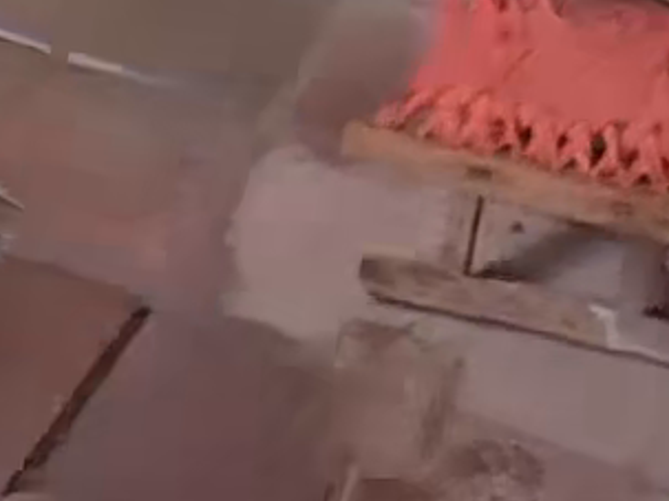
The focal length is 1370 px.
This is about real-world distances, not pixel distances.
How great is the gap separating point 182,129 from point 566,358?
433 millimetres

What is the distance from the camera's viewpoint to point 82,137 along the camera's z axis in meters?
1.27

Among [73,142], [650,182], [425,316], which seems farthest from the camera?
[73,142]

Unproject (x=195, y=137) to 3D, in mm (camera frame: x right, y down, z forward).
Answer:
(-126, -103, 1261)

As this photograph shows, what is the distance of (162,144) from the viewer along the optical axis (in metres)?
1.26

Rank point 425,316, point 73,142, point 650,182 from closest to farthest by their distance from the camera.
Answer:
1. point 650,182
2. point 425,316
3. point 73,142

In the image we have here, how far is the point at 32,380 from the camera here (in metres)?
1.08

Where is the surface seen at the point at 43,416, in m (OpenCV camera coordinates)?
(-0.215, 0.121, 1.062)

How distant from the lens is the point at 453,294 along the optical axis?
1.08 m

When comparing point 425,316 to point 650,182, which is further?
point 425,316

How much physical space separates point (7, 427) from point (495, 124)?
1.393ft

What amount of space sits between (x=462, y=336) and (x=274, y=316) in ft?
0.48

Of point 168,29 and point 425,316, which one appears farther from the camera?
point 168,29

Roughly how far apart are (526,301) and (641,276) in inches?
3.59

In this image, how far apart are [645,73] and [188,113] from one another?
0.48 m

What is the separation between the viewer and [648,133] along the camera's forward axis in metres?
0.96

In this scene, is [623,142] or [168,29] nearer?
[623,142]

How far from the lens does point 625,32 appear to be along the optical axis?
1011 mm

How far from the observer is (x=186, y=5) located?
1393 mm

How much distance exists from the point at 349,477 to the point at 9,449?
0.25 metres

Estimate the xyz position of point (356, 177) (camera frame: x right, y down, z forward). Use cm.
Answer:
(1.8, -5.7, 107.6)

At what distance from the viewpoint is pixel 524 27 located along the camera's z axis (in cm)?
104.3

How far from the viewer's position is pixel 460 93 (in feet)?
3.19
